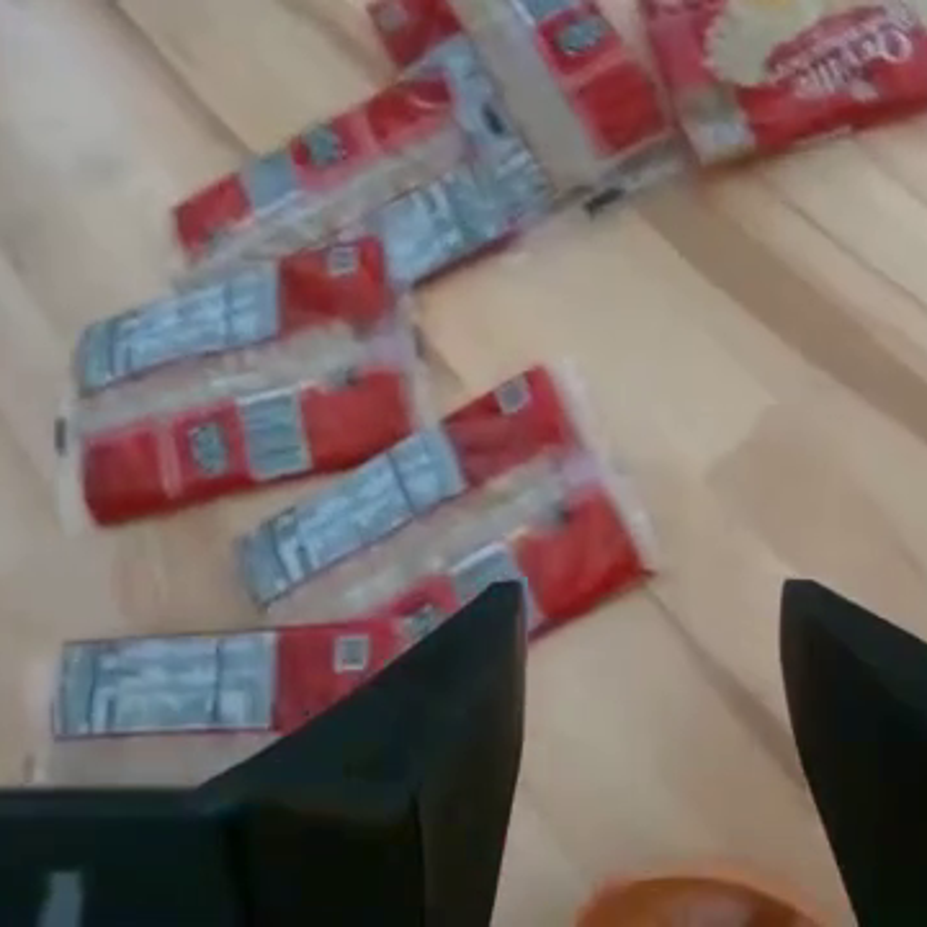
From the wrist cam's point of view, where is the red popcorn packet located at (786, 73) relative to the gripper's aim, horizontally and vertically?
7.8 centimetres right, 9.1 centimetres up.

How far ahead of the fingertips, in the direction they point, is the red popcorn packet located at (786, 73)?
31.2 centimetres.

